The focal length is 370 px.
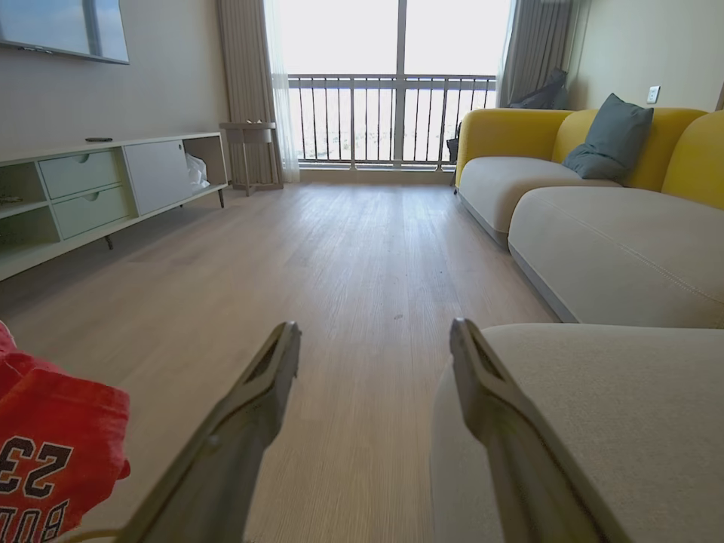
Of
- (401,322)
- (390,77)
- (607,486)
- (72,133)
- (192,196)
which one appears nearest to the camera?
(607,486)

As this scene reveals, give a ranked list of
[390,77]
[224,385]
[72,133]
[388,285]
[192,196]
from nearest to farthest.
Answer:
[224,385]
[388,285]
[72,133]
[192,196]
[390,77]

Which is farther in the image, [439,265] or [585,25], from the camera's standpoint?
[585,25]

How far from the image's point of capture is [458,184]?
8.328 feet

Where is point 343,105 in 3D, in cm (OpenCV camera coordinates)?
(-16.1, -147.4, 328.5)

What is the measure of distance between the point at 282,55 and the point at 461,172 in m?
1.839

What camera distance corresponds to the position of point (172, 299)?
1.314m

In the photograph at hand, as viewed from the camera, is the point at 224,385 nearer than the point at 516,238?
Yes

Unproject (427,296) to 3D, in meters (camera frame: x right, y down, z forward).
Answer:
(0.230, 0.088, 1.287)

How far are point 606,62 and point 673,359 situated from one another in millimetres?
2554

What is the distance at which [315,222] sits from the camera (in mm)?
2151

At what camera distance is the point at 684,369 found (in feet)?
1.164

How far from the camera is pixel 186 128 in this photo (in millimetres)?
2511

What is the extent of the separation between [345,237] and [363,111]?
1.864 m

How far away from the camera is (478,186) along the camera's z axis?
1.973 metres

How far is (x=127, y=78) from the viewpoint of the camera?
1995 mm

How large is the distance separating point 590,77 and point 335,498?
2863 mm

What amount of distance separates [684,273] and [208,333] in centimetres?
115.1

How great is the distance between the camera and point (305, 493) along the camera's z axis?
2.106ft

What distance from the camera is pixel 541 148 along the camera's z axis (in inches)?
88.84

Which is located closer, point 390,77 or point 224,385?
point 224,385

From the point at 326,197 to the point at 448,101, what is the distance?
143.2 cm

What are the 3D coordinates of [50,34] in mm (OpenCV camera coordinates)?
(-1270, -966, 1473)
